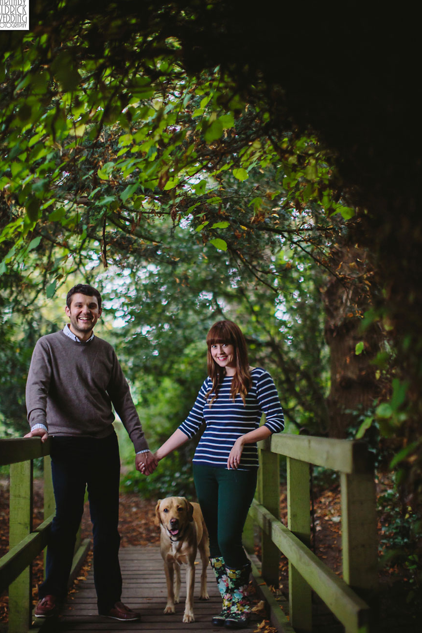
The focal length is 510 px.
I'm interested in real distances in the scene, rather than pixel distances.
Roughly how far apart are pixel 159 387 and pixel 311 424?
3152 millimetres

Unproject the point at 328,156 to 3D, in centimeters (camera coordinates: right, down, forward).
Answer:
(56, -76, 243)

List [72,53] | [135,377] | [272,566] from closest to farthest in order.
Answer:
[72,53], [272,566], [135,377]

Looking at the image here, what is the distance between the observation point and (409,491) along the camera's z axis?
6.16 ft

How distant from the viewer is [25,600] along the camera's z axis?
290cm

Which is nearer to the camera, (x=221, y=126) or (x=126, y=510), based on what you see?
(x=221, y=126)

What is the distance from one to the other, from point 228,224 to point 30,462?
2072mm

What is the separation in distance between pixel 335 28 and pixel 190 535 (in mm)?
3199

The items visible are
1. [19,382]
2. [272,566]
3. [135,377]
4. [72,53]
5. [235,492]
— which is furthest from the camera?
[135,377]

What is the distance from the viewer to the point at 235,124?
12.3 ft

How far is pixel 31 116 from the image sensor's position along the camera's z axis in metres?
2.24

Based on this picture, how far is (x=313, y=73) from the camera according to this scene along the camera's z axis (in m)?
1.93

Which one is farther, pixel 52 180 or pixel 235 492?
pixel 235 492

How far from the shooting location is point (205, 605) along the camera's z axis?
3.70 m

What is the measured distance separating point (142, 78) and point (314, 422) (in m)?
8.34

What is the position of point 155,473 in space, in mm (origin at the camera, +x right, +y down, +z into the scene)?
(-1150, 3263, 10549)

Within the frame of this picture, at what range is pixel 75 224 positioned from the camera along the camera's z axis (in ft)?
9.22

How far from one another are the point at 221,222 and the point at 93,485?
207cm

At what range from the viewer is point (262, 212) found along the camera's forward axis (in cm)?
402

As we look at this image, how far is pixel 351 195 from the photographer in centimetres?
231

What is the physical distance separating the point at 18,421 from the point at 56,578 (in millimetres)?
5800

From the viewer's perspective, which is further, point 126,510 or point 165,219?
point 126,510

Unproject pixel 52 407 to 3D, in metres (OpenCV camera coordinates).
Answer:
(-1.05, 0.61, 3.37)
